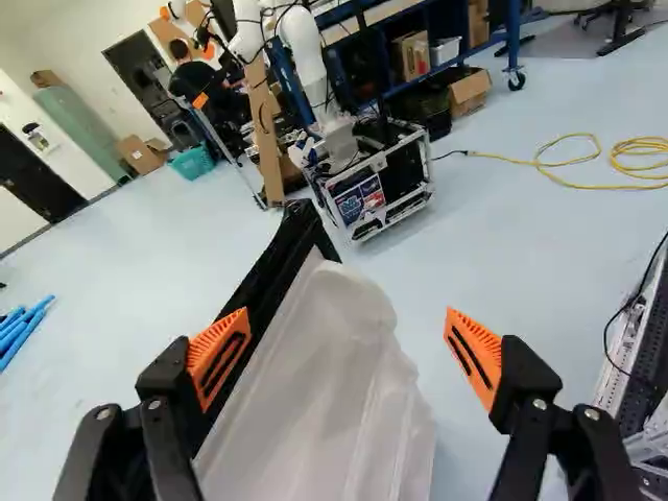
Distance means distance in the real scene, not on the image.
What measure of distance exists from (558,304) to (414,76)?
5.980 feet

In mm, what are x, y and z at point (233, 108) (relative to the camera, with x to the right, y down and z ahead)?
(-1373, -1890, 3059)

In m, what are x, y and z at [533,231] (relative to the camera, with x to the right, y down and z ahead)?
(0.852, -0.133, 1.113)

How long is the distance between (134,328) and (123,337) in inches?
3.01

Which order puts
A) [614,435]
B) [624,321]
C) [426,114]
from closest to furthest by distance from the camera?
[614,435] → [624,321] → [426,114]

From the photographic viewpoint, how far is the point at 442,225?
1.318m

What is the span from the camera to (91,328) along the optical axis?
180.6 centimetres

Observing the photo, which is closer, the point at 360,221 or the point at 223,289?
the point at 360,221

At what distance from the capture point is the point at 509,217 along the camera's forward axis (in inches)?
47.45

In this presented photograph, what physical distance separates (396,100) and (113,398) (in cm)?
270.4

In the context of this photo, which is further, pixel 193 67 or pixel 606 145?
pixel 193 67

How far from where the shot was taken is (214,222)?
7.628 feet

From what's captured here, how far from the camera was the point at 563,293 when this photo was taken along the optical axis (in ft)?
2.927

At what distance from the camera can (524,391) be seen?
11.0cm

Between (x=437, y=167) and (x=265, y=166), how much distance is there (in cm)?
125.1

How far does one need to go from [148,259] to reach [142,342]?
3.609ft

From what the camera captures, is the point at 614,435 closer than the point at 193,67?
Yes

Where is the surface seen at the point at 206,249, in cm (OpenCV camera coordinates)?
(-112.9, -8.8, 203.1)

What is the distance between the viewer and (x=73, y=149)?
14.201ft

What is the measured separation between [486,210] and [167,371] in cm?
146.7

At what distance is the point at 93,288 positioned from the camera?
89.29 inches

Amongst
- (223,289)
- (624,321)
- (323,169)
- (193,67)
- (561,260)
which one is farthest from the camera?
(193,67)

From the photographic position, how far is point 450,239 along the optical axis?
124.1 centimetres
